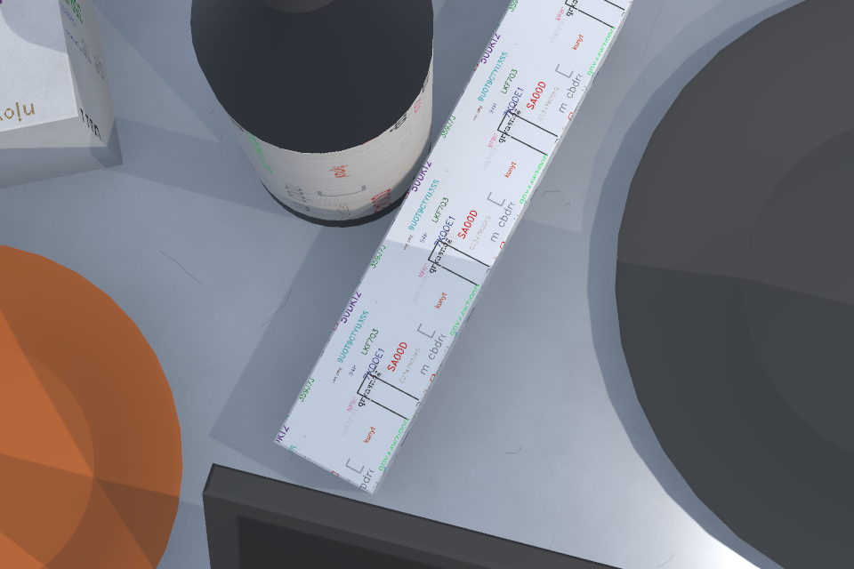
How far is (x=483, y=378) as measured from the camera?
0.538 metres

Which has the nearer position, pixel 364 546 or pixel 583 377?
pixel 364 546

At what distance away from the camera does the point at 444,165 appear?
19.67 inches

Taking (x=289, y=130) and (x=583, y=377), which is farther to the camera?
(x=583, y=377)

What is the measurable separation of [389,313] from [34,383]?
141 mm

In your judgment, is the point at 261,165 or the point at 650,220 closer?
the point at 261,165

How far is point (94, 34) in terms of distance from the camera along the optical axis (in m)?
0.543

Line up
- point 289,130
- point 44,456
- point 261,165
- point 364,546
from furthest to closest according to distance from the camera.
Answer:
point 44,456 → point 261,165 → point 289,130 → point 364,546

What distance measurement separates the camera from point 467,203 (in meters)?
0.498

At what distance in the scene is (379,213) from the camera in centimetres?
53.7

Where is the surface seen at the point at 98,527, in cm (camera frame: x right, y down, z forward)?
(-11.9, 8.8, 52.2)

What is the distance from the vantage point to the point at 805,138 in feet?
1.788

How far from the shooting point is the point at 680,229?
0.533 m

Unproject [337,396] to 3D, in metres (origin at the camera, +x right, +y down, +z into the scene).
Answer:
(-0.030, 0.038, 0.488)

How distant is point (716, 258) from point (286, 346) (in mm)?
164

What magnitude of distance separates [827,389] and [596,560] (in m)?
0.107

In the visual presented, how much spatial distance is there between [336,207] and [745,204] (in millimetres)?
156

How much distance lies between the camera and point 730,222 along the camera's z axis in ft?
1.768

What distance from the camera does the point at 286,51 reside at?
378mm

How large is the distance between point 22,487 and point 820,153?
1.060ft

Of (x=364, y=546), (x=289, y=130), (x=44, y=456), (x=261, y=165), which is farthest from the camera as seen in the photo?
(x=44, y=456)

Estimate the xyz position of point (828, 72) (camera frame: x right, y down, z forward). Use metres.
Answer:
(0.152, -0.080, 0.543)

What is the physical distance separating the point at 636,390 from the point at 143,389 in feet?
0.584
